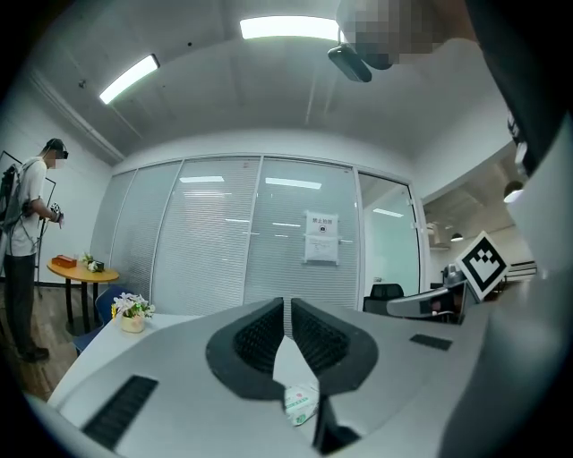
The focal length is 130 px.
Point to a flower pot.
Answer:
(132,312)

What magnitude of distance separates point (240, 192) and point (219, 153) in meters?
0.710

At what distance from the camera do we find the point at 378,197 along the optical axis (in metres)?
1.517

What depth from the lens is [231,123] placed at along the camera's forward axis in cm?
170.7

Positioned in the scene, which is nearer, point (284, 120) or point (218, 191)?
point (218, 191)

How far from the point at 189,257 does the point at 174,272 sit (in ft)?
0.875

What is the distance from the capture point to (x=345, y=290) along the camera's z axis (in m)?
1.201

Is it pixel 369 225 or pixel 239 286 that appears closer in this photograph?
pixel 239 286

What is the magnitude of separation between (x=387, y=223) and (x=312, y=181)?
3.458 ft

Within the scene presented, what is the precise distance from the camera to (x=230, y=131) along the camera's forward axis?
1656 millimetres

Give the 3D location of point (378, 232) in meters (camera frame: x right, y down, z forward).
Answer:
(1.075, 0.025, 1.409)

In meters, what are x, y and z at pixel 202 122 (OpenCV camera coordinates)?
(-1.444, -1.870, 1.745)

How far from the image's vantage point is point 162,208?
1353mm

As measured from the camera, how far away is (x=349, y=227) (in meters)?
1.342

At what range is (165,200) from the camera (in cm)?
138.1

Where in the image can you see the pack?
(302, 402)

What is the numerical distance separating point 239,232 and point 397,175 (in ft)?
7.238

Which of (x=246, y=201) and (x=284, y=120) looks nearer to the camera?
(x=246, y=201)

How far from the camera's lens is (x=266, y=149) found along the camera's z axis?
61.46 inches
